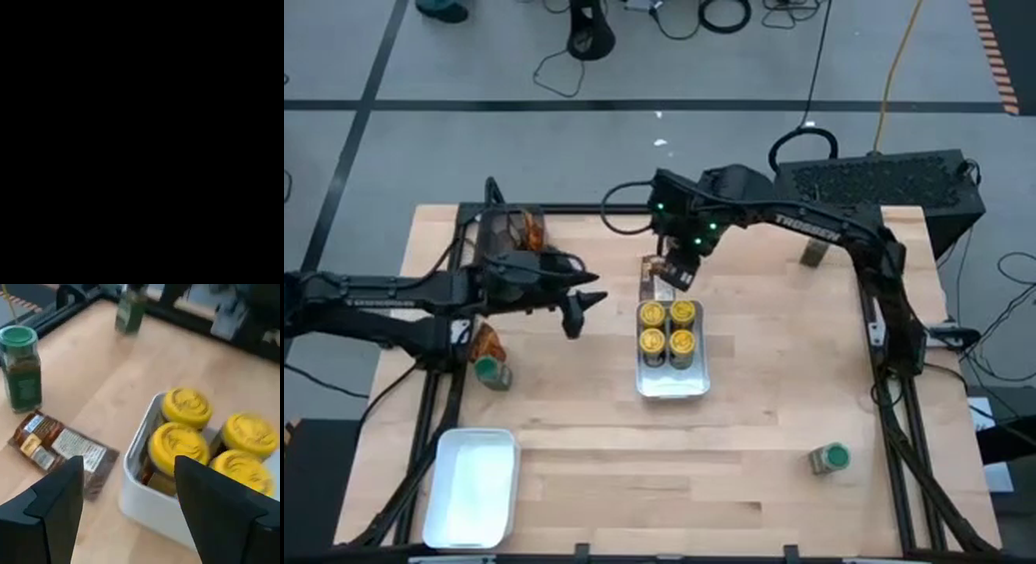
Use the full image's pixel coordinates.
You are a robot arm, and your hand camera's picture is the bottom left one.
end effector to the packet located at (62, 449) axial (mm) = 191
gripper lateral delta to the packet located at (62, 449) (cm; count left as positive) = +6.4
